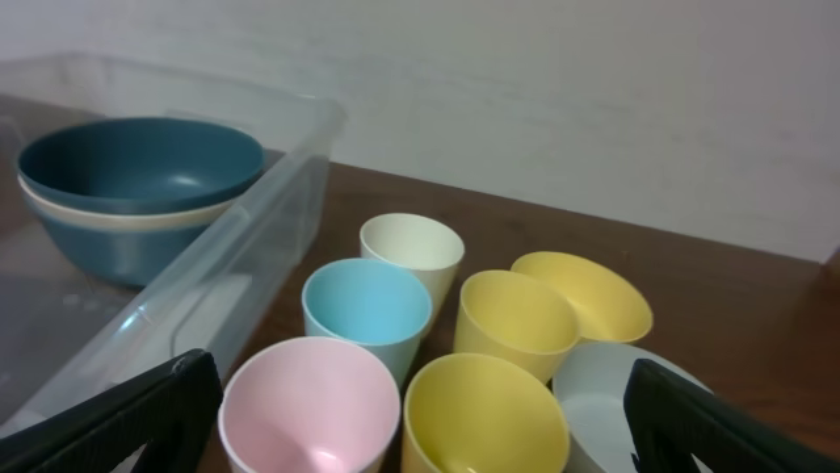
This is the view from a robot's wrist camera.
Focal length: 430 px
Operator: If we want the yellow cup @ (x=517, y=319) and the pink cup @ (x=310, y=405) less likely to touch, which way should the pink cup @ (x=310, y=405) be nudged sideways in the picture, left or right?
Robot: left
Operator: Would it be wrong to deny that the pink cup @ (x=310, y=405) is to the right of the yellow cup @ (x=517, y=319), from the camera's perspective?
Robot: no
